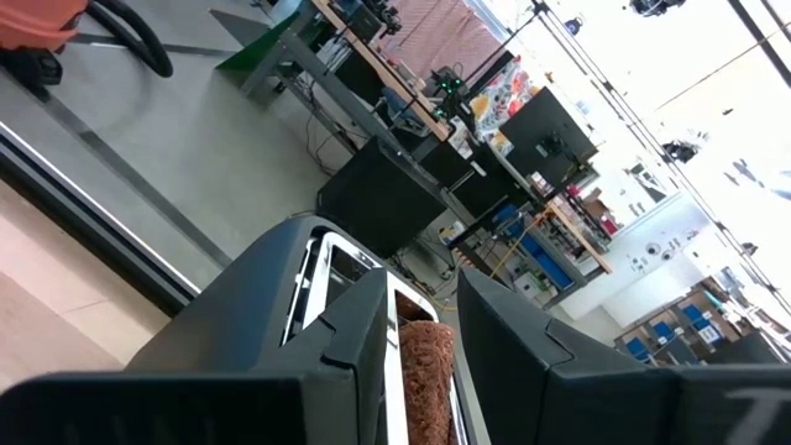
Operator: Distance of the toast slice at (420, 372) from the gripper fingertips?
[A] 4 cm [B] 6 cm [C] 2 cm [D] 10 cm
Robot: D
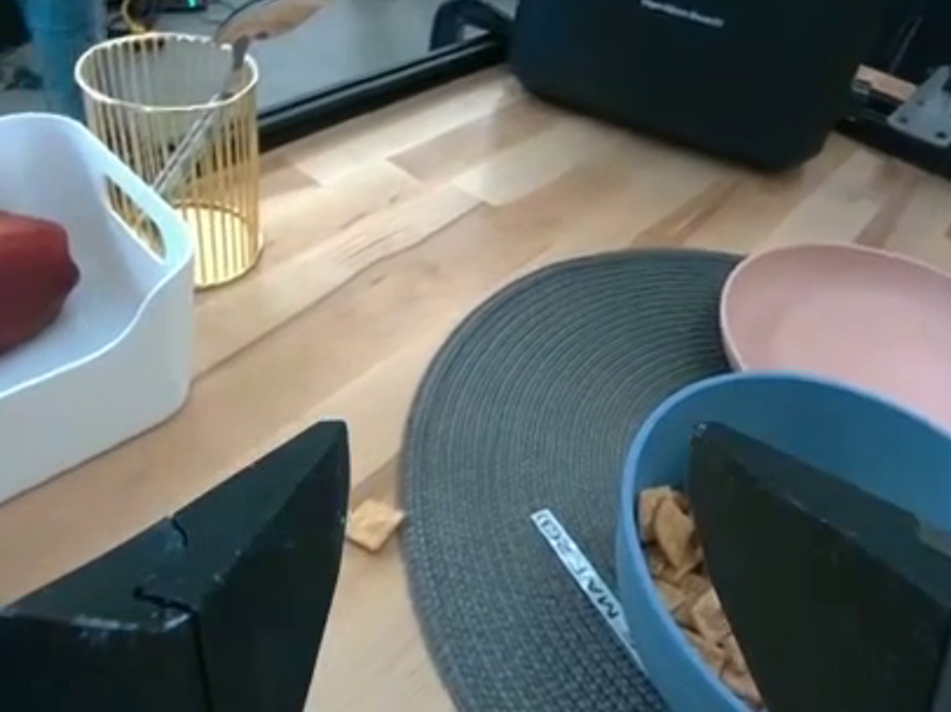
Operator: Distance of the spoon at (247, 33) from the gripper fingertips?
[A] 8 cm [B] 25 cm [C] 14 cm [D] 5 cm
Robot: B
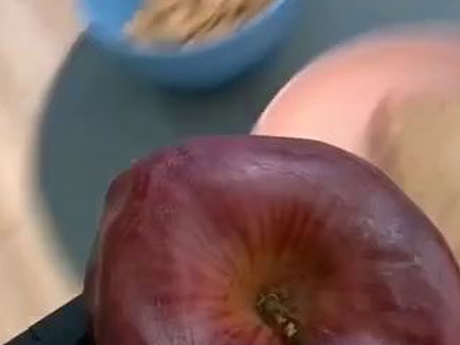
Operator: Distance of the red apple at (286, 298) from the gripper fingertips?
[A] 2 cm [B] 4 cm
Robot: B
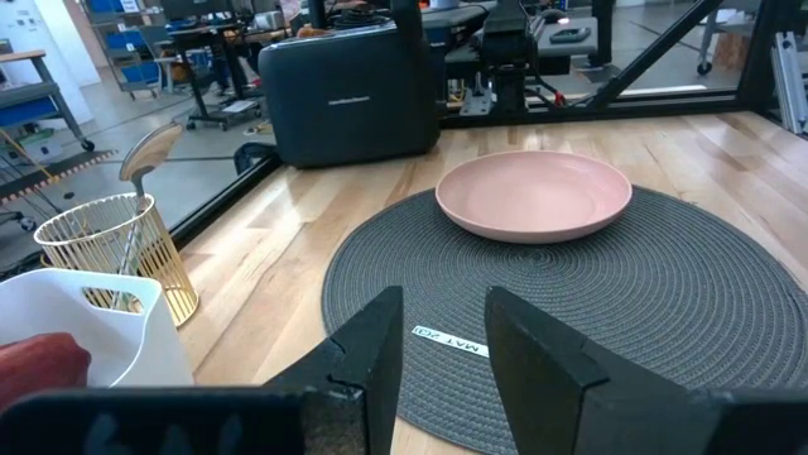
Operator: Distance of the pink plate at (533, 194) from the gripper fingertips?
[A] 37 cm [B] 61 cm
Robot: A
